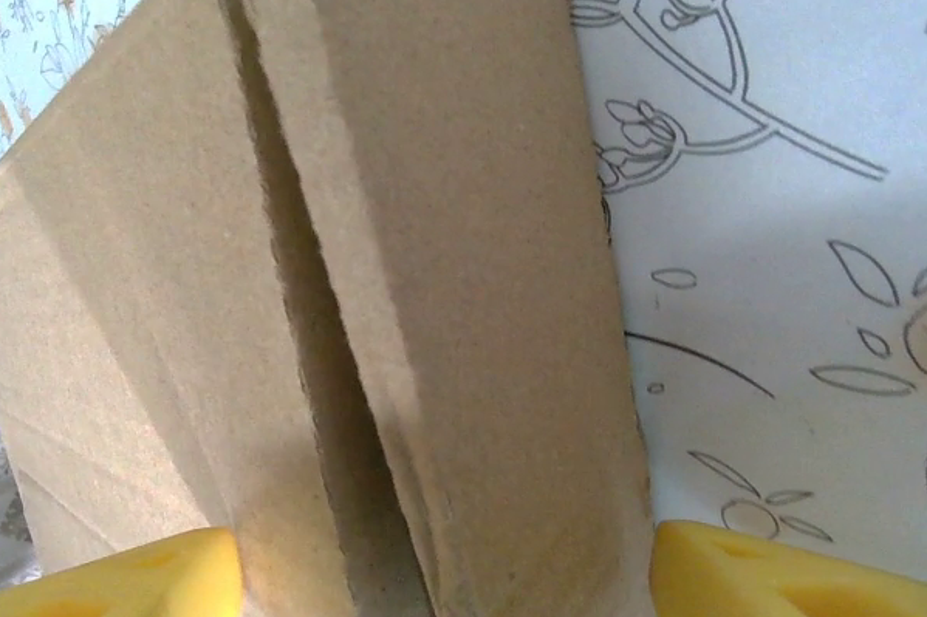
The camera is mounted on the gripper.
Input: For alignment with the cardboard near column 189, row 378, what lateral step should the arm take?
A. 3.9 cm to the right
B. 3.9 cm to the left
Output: B
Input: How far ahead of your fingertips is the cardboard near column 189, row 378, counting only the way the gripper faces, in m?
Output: 0.011 m
